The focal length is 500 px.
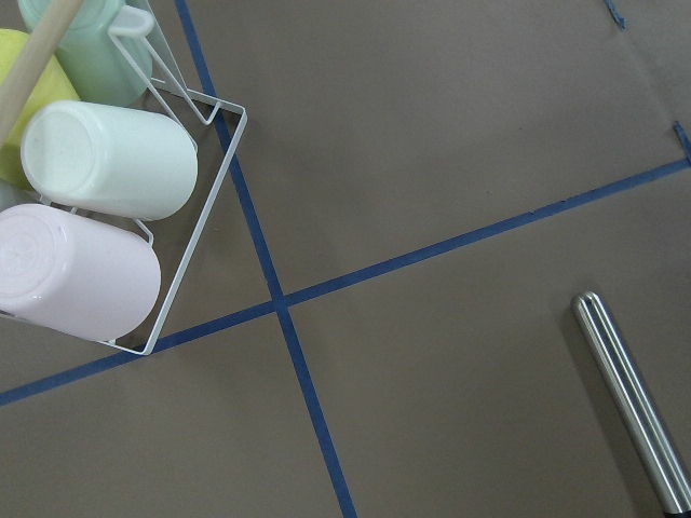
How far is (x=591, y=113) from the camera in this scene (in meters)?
0.47

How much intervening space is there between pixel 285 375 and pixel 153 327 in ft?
0.37

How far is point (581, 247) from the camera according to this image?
0.44 m

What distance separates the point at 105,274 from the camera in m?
0.28

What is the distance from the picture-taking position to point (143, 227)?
0.42m

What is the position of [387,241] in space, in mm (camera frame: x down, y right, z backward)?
(-18, 35, -434)

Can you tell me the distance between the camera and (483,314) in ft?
1.38

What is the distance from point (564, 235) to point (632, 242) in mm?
61

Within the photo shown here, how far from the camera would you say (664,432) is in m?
0.39

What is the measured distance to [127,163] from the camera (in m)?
0.29

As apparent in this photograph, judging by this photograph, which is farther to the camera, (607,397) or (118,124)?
(607,397)

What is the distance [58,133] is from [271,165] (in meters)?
0.20

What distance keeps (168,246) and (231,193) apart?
0.229 feet

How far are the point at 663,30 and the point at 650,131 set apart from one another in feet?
0.38

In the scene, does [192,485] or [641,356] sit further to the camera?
[641,356]

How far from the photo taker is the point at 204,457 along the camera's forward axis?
1.271 ft

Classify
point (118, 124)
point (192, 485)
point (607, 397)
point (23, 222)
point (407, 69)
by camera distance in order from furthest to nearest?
point (407, 69)
point (607, 397)
point (192, 485)
point (118, 124)
point (23, 222)

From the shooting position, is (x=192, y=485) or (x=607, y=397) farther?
(x=607, y=397)

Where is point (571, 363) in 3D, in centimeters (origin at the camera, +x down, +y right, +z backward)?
(8.4, 18.6, -41.4)

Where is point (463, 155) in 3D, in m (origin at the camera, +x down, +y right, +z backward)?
(-0.096, 0.107, -0.455)

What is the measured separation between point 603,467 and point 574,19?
415mm

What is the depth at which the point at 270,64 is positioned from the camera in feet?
1.54

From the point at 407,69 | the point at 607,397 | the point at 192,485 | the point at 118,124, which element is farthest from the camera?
the point at 407,69
